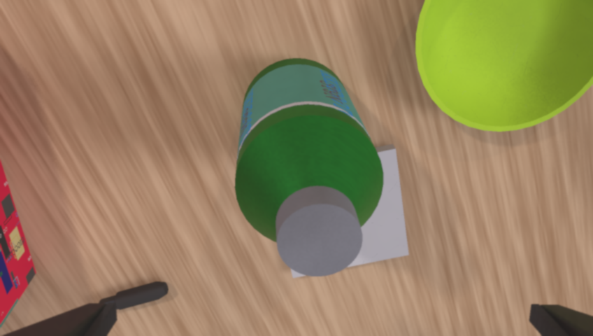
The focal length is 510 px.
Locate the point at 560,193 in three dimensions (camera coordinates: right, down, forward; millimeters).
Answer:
(174, 17, 337)

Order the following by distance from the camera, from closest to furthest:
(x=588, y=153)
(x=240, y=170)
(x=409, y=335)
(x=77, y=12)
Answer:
(x=240, y=170) < (x=77, y=12) < (x=588, y=153) < (x=409, y=335)

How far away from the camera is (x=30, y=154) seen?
30.3cm

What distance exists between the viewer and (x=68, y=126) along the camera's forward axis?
29.7cm

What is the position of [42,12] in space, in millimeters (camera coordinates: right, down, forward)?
(-134, -82, 269)

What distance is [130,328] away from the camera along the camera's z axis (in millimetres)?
364

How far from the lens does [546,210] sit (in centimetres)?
34.2

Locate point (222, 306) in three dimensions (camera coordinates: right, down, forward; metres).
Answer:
(-0.053, 0.098, 0.360)

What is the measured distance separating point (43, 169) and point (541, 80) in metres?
0.297

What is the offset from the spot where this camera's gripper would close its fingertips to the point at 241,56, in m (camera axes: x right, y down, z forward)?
(-0.038, -0.101, 0.149)

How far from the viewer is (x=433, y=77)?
279 mm

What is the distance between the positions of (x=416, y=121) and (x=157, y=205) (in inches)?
6.65

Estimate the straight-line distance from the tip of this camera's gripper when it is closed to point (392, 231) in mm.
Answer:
205

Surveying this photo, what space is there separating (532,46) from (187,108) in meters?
0.200

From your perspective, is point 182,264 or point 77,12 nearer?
point 77,12

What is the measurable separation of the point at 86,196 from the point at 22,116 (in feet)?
0.195

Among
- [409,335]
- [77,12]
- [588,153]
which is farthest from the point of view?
[409,335]

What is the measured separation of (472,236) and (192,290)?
196 millimetres

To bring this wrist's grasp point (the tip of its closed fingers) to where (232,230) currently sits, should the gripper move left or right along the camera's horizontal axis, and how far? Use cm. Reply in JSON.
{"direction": "left", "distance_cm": 5.0}

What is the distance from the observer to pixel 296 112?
0.206 meters

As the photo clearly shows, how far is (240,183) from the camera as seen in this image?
209 mm

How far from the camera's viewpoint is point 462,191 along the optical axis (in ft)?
1.089

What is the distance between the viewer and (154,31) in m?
0.277

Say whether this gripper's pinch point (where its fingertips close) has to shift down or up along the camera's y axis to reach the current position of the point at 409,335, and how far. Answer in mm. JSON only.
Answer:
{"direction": "down", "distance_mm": 88}

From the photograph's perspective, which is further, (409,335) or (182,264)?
(409,335)

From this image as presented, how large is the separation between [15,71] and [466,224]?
0.291 metres
